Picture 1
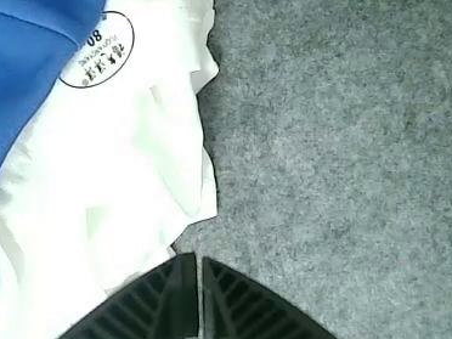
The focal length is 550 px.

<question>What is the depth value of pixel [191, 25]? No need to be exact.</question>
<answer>roughly 188 millimeters</answer>
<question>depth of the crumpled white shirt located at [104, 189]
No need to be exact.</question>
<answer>roughly 199 millimeters</answer>
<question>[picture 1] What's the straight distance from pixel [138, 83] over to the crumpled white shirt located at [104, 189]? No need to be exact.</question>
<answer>roughly 40 millimeters</answer>
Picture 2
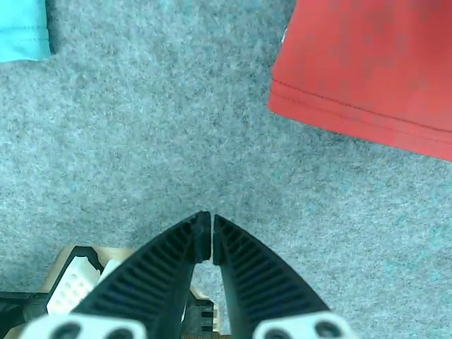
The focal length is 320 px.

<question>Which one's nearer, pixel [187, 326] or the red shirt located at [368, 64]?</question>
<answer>the red shirt located at [368, 64]</answer>
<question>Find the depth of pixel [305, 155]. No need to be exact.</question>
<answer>roughly 220 millimeters</answer>
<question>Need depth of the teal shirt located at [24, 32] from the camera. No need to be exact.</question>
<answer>roughly 188 millimeters</answer>
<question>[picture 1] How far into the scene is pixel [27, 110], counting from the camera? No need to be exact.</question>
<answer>roughly 186 millimeters</answer>
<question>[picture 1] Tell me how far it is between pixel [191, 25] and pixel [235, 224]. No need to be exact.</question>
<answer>roughly 86 millimeters</answer>
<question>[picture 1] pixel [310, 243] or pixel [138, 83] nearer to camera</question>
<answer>pixel [138, 83]</answer>
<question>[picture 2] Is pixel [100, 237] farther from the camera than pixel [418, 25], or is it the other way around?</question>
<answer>pixel [100, 237]</answer>
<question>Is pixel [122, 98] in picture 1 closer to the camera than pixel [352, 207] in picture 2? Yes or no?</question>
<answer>yes</answer>
